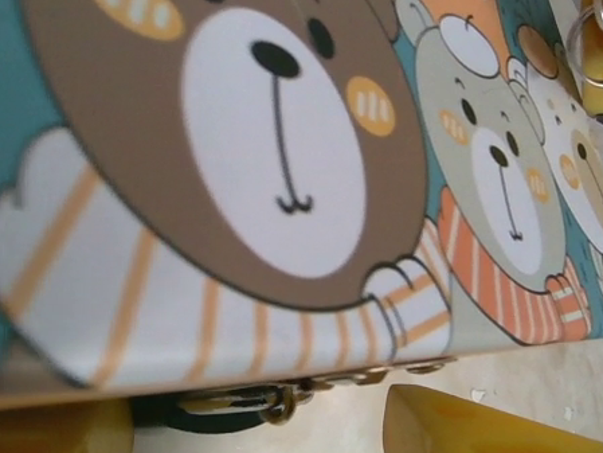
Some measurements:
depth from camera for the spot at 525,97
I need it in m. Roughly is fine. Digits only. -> 0.10
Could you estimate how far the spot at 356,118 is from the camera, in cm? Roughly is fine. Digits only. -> 6
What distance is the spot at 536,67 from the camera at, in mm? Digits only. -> 115
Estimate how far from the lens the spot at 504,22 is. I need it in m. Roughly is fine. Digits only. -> 0.11
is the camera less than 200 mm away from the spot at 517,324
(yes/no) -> yes
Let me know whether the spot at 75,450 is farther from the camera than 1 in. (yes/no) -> yes
